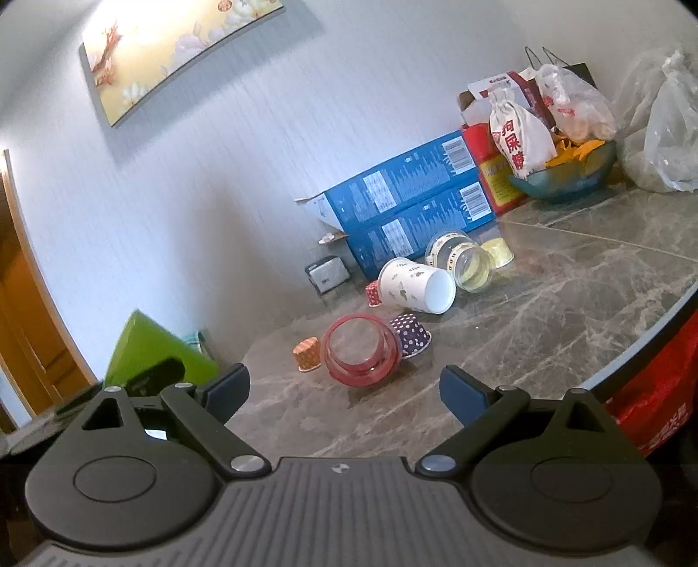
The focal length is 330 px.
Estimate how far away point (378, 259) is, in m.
0.637
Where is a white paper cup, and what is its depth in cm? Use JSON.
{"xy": [408, 284], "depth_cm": 35.9}
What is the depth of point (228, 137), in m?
0.802
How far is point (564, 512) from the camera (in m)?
0.035
